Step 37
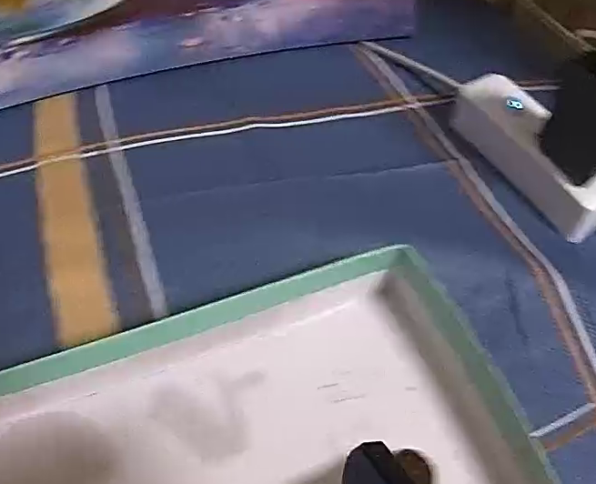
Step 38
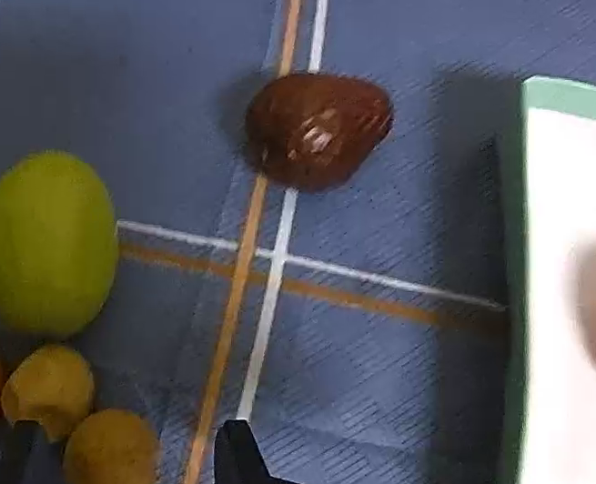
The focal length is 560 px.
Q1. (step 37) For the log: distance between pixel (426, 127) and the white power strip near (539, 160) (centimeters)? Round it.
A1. 8

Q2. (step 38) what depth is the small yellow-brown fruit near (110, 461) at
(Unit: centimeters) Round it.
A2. 12

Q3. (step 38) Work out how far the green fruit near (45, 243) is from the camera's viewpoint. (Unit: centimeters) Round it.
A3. 12

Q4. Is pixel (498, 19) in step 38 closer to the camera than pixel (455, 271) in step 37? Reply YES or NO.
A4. YES.

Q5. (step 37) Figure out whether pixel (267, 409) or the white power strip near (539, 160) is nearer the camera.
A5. pixel (267, 409)

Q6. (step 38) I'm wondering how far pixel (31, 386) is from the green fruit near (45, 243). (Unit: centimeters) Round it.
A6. 4

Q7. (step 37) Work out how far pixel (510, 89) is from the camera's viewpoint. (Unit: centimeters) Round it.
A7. 34

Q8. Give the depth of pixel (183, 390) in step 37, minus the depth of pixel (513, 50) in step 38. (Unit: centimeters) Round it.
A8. 3

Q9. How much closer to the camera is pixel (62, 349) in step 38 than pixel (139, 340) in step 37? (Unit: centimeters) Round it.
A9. 7

